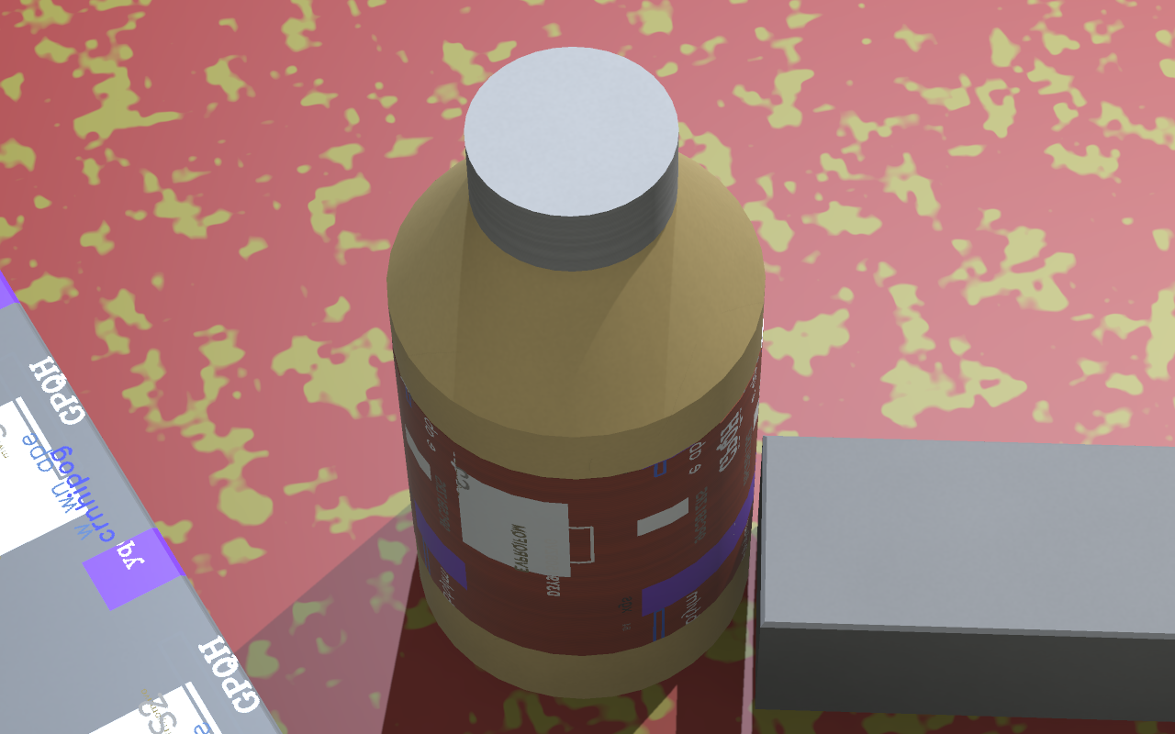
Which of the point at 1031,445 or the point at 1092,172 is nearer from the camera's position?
the point at 1031,445

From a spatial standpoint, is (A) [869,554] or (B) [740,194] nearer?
(A) [869,554]

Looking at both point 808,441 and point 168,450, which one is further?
point 168,450

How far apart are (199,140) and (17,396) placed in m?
0.130

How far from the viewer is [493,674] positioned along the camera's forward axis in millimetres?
521

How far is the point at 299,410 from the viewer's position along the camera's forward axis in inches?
21.69

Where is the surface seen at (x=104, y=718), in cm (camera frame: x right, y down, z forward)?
(-6.7, 4.9, 43.4)

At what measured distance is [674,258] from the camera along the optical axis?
0.448 meters

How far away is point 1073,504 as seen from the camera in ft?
1.653

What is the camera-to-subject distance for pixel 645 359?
0.449 m

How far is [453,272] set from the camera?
45.1cm

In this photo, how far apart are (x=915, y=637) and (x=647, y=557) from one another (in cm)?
4.5

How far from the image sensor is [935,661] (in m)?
0.500

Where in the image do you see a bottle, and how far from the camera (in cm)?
(578, 382), 44.8 cm

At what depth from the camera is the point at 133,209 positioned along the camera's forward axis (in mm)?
576

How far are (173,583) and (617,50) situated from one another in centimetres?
18.6

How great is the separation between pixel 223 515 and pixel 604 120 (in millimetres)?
134

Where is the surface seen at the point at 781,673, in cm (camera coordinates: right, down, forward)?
(3.1, 4.9, 50.6)
